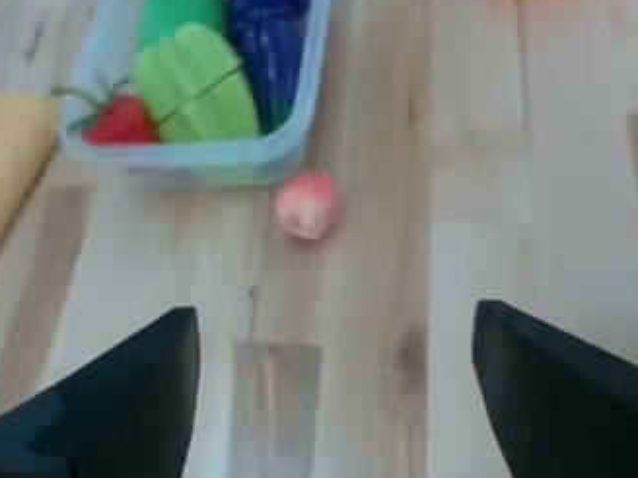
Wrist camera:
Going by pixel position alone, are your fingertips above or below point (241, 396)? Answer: In the camera image, the fingertips are above point (241, 396).
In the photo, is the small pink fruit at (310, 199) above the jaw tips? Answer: Yes.
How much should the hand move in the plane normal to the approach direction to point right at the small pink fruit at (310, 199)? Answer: It's 0.5 centimeters to the right and 3.0 centimeters down in the gripper's frame.
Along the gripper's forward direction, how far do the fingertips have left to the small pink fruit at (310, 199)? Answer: Still 17.0 centimeters.
